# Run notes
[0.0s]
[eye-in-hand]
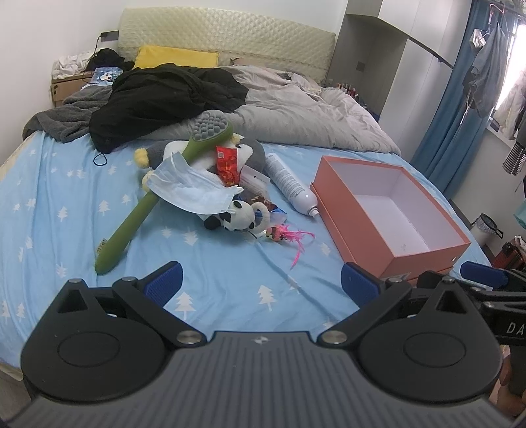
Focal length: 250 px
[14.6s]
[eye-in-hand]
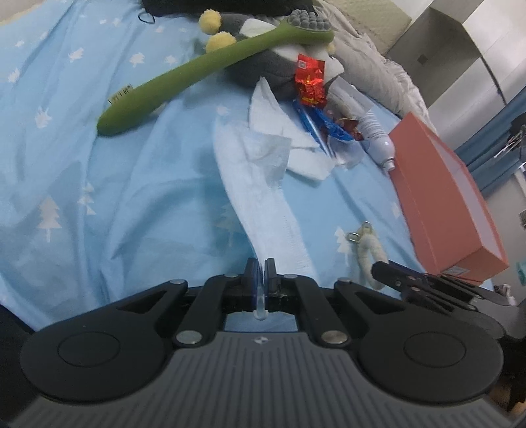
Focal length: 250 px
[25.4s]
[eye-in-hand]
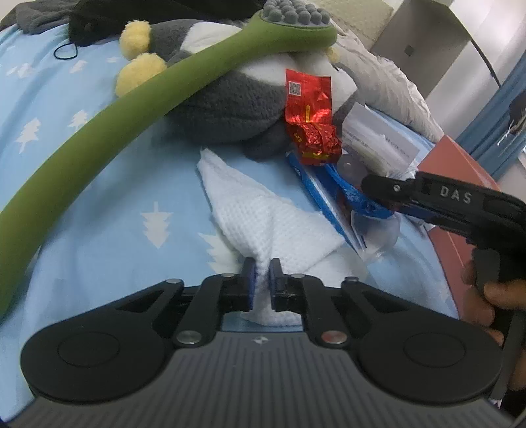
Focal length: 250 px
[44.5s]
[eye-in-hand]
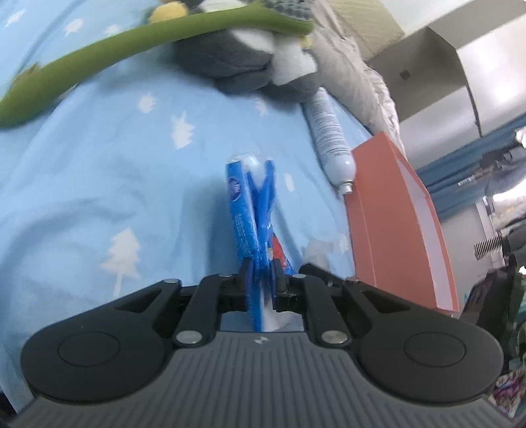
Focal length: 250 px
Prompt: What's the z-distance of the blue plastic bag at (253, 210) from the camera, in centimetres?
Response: Roughly 16.7 centimeters

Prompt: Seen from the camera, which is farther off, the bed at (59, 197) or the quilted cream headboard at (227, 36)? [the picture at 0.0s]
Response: The quilted cream headboard

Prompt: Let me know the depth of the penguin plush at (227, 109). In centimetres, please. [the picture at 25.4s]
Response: Roughly 18.1 centimeters

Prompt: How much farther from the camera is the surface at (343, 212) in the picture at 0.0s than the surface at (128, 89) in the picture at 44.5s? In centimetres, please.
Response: 30.7 centimeters

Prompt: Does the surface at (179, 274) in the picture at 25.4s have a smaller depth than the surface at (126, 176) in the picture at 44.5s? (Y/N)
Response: Y

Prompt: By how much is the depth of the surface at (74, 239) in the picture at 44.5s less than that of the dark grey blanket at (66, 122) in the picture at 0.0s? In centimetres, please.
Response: 54.8 centimeters

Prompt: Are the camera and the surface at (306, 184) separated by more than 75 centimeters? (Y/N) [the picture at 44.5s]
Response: N

